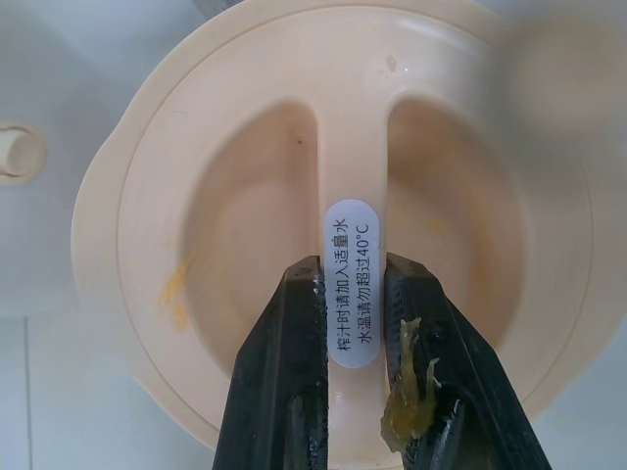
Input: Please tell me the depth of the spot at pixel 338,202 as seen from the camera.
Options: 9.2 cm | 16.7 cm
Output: 9.2 cm
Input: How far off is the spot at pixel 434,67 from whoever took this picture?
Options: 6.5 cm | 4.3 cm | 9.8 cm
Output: 9.8 cm
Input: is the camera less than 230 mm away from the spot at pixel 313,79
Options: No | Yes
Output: Yes
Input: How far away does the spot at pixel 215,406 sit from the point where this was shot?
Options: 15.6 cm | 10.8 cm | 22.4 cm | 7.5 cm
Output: 10.8 cm
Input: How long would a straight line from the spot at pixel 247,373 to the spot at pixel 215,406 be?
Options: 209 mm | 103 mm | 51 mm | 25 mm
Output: 51 mm
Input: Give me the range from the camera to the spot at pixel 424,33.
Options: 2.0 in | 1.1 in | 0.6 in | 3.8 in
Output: 3.8 in
